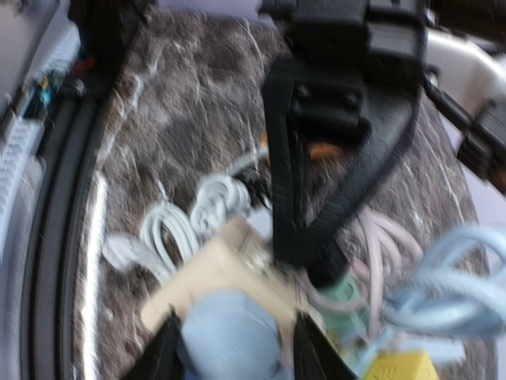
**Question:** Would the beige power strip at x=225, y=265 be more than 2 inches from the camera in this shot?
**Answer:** yes

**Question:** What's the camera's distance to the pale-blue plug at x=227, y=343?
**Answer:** 3.0 inches

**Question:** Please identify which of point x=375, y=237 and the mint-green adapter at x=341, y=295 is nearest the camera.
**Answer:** point x=375, y=237

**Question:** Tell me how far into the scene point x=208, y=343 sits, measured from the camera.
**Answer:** 3.1 inches

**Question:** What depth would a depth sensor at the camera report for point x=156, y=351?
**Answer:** 2.6 inches

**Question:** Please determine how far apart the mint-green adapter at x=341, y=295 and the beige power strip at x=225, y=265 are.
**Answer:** 5.0 inches

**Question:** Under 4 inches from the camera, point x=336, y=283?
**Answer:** no

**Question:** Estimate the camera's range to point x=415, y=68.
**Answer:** 2.7 inches

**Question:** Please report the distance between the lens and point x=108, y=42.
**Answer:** 11.8 inches

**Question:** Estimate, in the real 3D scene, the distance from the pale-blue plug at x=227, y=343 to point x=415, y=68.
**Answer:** 4.2 inches

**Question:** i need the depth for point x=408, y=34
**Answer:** 2.5 inches

